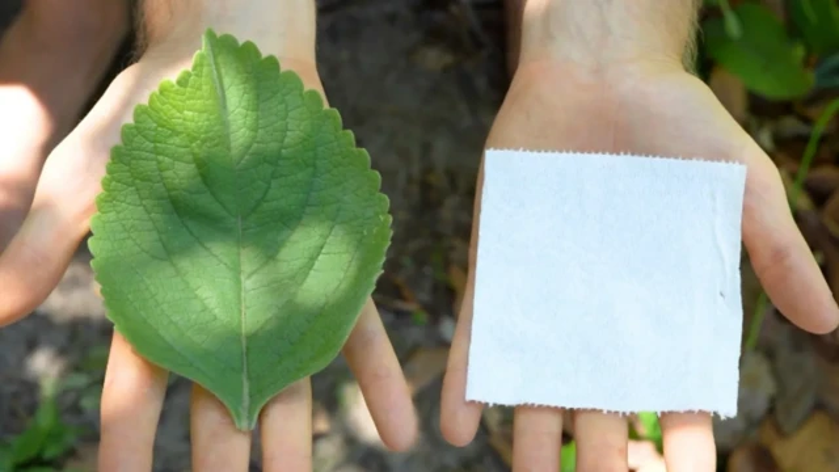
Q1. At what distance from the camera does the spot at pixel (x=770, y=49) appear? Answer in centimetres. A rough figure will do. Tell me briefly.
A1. Roughly 63cm from the viewpoint.

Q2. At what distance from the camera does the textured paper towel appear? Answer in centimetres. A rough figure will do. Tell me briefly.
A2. Roughly 50cm from the viewpoint.

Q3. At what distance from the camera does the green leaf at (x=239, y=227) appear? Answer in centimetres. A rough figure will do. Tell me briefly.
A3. Roughly 47cm from the viewpoint.

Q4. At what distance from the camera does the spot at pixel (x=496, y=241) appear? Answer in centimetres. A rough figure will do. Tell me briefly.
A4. Roughly 50cm from the viewpoint.

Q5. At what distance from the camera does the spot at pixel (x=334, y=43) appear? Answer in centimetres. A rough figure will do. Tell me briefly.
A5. Roughly 69cm from the viewpoint.

